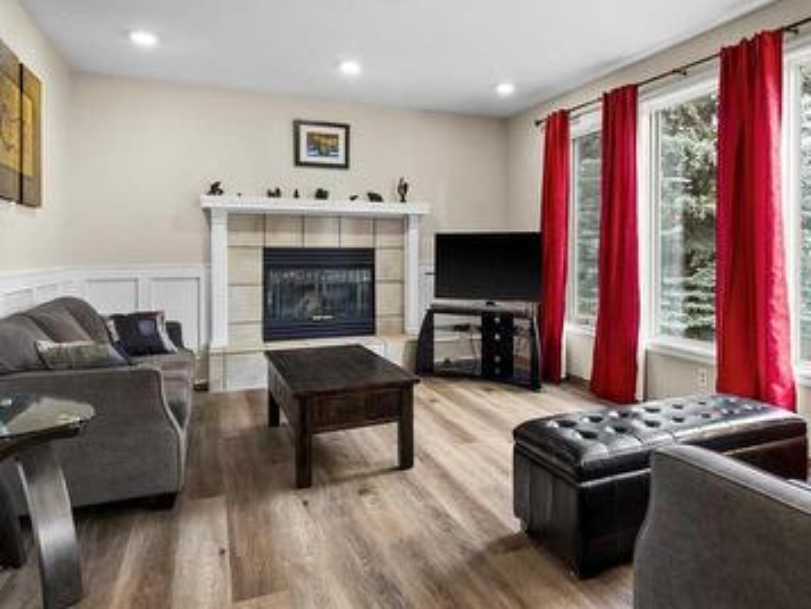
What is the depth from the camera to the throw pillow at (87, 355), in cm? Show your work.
Edge pixels: (38, 356), (124, 356)
True size across the line of sight: about 36.1 cm
Size in the image = 124 - 38 = 86 px
Focal length: about 570 px
Depth = focal length * true size / size in the image = 570 * 36.1 / 86 = 239.3 cm
